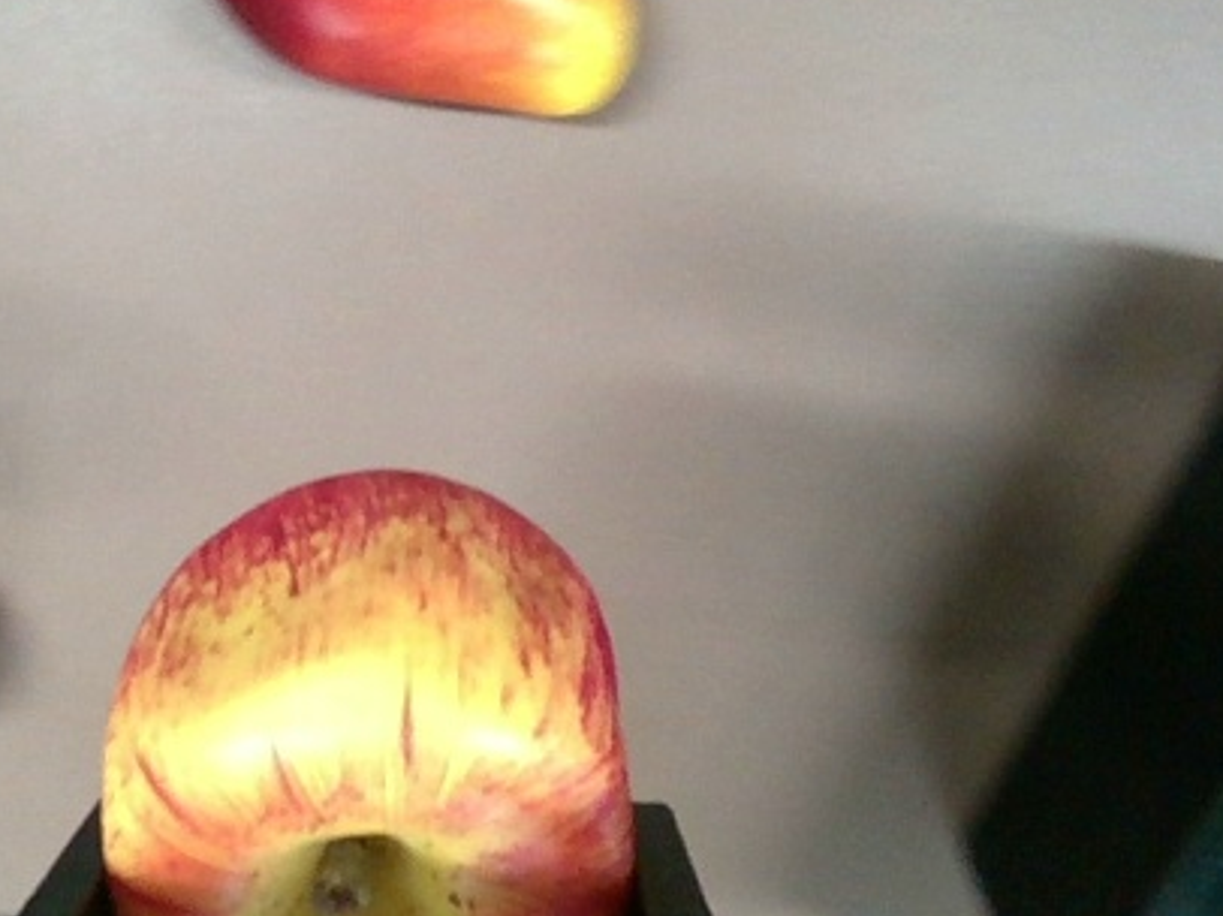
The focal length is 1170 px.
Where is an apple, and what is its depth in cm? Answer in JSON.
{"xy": [369, 799], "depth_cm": 12.5}
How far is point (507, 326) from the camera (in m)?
0.368
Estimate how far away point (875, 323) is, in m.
0.361
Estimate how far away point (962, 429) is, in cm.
36.9
